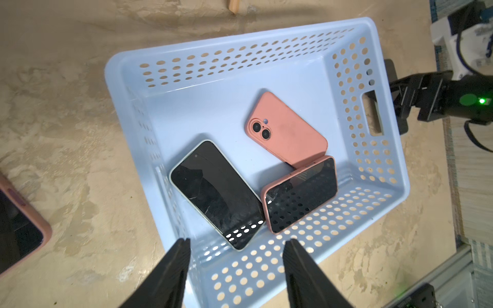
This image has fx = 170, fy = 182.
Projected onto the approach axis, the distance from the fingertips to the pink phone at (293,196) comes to fourteen centimetres.
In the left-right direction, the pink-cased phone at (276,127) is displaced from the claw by six centimetres right.
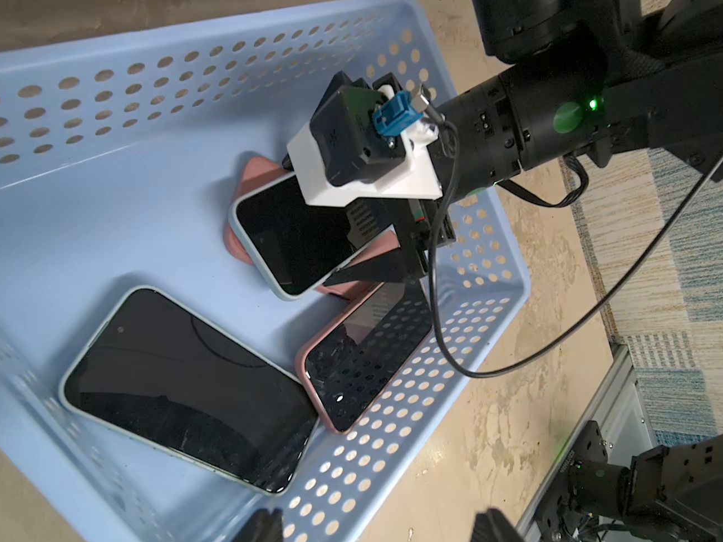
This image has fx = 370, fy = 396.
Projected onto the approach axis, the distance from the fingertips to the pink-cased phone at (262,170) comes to twenty-two centimetres.
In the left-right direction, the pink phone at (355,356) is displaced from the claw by two centimetres left.
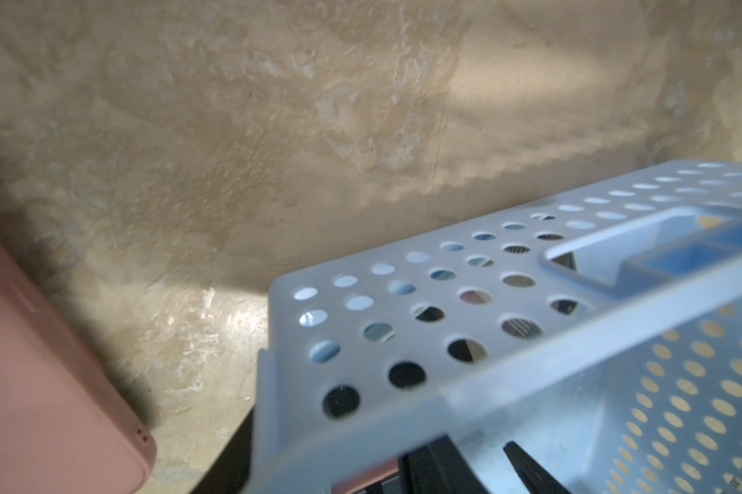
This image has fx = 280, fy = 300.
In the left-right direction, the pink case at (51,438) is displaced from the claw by ten centimetres left.
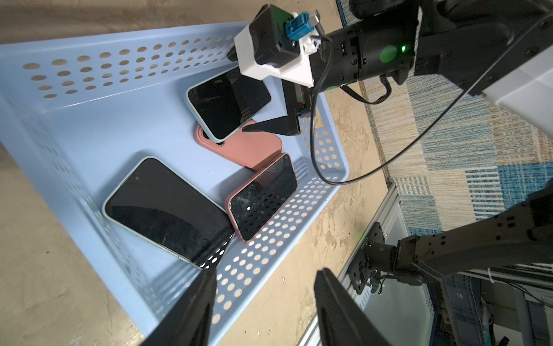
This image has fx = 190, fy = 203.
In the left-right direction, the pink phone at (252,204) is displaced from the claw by two centimetres left.
